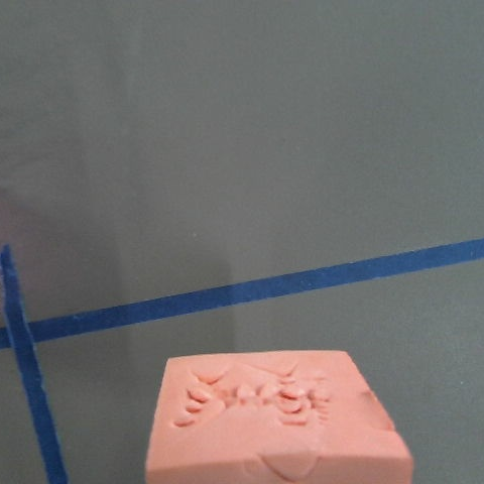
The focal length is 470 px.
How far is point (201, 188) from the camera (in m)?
0.21
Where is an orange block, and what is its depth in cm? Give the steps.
Location: (273, 417)
Endpoints: (154, 417), (389, 417)
Size in the image = 389 - 154 = 235 px
Physical size ~ 5.9 cm
Depth = focal length * physical size / size in the image = 470 * 5.9 / 235 = 11.8 cm
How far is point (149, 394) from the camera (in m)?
0.22
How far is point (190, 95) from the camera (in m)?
0.21
